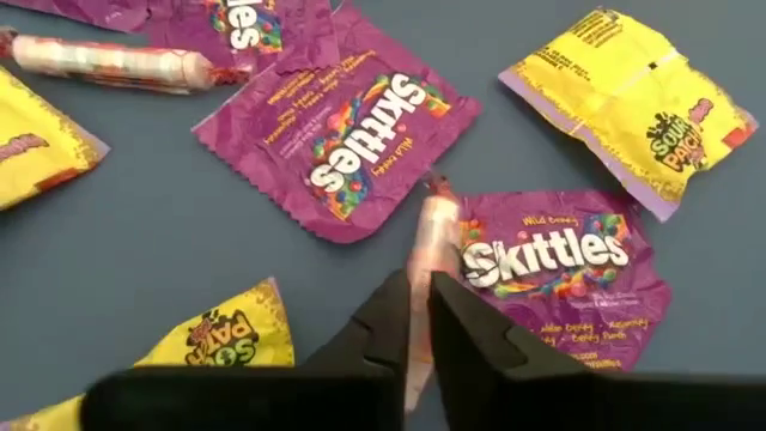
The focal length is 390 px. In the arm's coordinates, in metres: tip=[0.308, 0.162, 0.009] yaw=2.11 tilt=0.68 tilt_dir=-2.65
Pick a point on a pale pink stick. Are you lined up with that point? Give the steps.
Pale pink stick: pixel (432, 234)
Spot straight below the gripper: (415, 292)
Offset right in the image ≈ 0.004 m
Offset up in the image ≈ 0.017 m
Image right, in the arm's axes = (cos(yaw), sin(yaw)) = (cos(2.11), sin(2.11)) = (-0.513, 0.858)
Image up, in the arm's axes = (-sin(yaw), cos(yaw)) = (-0.858, -0.513)
Move = offset right × image right + offset up × image up = 0.004 × (-0.513, 0.858) + 0.017 × (-0.858, -0.513) = (-0.017, -0.005) m
Goal = tip + move = (0.308, 0.162) + (-0.017, -0.005) = (0.291, 0.157) m
Length of the move = √((-0.017)² + (-0.005)²) = 0.018 m
Lined up (within 0.02 m)? 0.018 < 0.02, so yes
